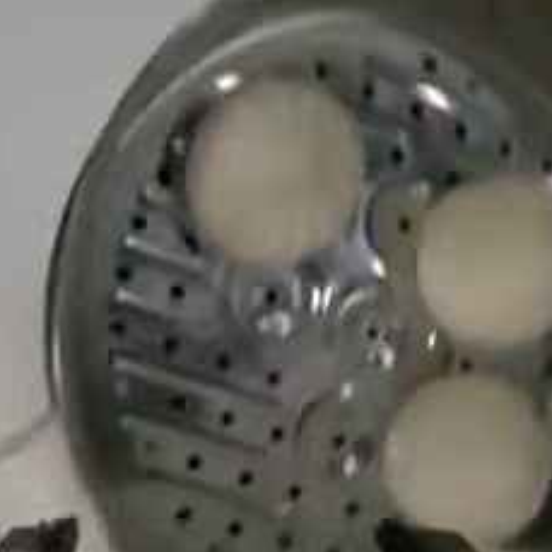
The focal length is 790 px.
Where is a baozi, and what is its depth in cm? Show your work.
Position in the image: (464, 454)
Edge pixels: (390, 422), (549, 488)
Apparent size = √((549 − 390)² + (488 − 422)²) = 172 px
Actual size ≈ 7.4 cm
Depth = focal length × actual size / apparent size = 790 × 7.4 / 172 = 34.0 cm
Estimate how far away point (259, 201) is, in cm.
32.3
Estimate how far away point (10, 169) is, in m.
0.469
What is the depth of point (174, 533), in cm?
35.2
